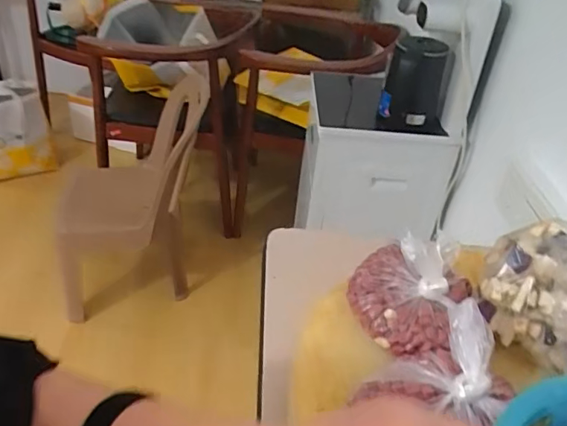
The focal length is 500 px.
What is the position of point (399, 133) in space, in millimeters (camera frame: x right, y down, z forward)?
(251, -171, 1078)

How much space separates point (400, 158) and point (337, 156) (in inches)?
5.58

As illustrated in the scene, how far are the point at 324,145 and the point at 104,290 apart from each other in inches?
39.22

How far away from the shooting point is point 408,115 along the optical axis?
1.074 metres

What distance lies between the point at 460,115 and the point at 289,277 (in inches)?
26.32

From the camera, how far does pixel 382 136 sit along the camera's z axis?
1.084 m

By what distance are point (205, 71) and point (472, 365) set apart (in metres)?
1.238

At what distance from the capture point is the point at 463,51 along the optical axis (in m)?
1.040

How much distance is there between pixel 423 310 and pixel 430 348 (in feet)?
0.118

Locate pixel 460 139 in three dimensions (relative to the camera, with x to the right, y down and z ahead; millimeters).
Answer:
(389, -161, 1102)

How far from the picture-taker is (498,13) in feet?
3.180

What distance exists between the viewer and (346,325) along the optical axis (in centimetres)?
49.3

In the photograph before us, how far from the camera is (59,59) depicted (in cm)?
211.9

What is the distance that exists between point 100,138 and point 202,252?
52.5cm

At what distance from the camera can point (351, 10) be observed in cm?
211.6

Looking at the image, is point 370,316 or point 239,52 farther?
point 239,52

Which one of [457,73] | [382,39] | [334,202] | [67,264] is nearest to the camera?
[457,73]

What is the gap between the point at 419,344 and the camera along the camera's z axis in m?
0.447

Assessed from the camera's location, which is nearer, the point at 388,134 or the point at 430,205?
the point at 388,134

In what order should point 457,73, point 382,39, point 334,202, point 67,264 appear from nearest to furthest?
point 457,73 < point 334,202 < point 67,264 < point 382,39

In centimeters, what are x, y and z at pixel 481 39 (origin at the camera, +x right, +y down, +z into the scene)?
(39.8, -34.8, 100.5)

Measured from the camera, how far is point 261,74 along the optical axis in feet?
5.146
